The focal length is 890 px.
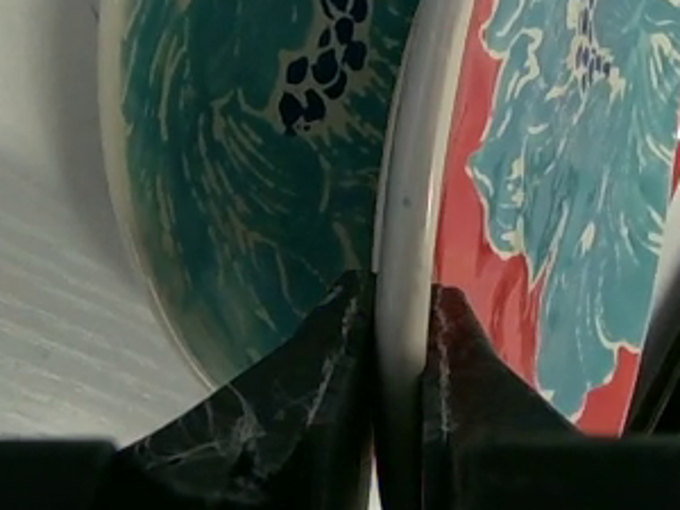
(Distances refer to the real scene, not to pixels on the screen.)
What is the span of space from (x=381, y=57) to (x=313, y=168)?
0.099 ft

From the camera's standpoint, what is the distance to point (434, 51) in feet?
0.39

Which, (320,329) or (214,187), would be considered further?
(214,187)

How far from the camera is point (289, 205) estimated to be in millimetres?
201

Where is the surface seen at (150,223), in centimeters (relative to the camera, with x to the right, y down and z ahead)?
(-3.6, -0.6, 17.8)

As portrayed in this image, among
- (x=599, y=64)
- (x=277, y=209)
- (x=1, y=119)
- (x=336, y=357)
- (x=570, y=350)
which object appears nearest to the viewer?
(x=336, y=357)

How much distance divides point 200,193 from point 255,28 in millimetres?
36

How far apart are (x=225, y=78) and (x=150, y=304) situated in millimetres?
48

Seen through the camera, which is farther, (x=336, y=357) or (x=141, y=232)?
(x=141, y=232)

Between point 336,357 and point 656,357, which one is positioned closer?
point 336,357

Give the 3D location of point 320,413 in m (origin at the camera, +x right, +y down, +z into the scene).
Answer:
(-0.002, 0.015, 0.089)

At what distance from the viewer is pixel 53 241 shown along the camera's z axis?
18.5 cm

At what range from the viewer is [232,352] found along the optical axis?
19.8cm

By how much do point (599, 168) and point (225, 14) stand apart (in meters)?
0.12

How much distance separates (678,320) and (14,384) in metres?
0.29

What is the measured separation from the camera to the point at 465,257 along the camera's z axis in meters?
0.18

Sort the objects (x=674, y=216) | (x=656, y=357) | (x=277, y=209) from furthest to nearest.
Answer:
(x=656, y=357) > (x=674, y=216) > (x=277, y=209)

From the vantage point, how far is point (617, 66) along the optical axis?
234 mm

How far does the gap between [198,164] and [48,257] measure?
35 mm

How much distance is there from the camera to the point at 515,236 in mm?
201

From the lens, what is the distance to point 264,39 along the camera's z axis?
0.605 ft

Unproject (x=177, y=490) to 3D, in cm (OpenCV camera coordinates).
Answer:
(-0.8, 1.1, 4.4)

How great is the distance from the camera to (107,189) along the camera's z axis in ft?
0.62
